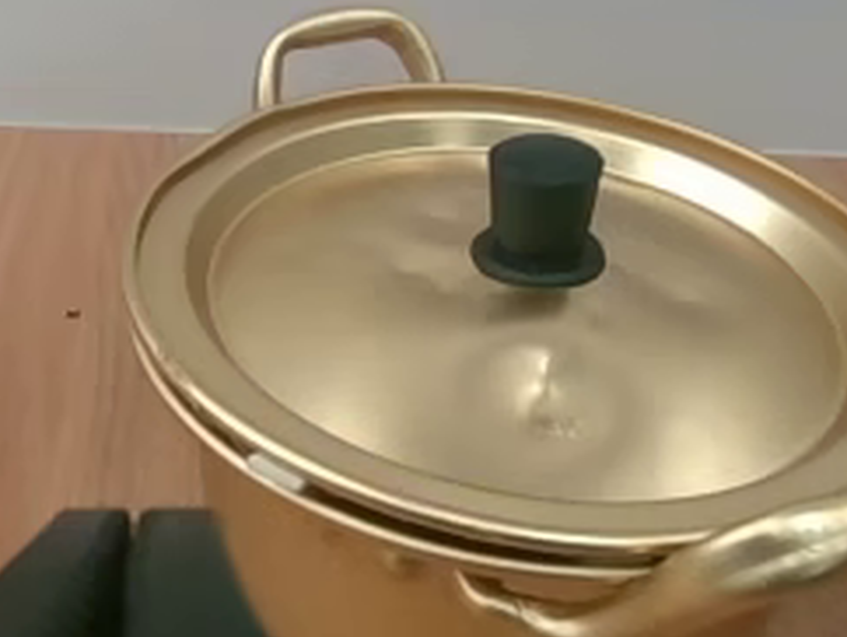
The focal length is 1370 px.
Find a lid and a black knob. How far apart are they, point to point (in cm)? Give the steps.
Lid: pixel (537, 323), depth: about 27.1 cm
Black knob: pixel (547, 176), depth: about 27.2 cm
Gap across the image: about 2.9 cm
Depth gap = 27.2 - 27.1 = 0.1 cm
Distance = sqrt(gap across the image^2 + depth gap^2) = sqrt(2.9^2 + 0.1^2) = 2.9 cm
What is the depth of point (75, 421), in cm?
35.6
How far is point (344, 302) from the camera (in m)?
0.279
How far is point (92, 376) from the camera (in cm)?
37.3
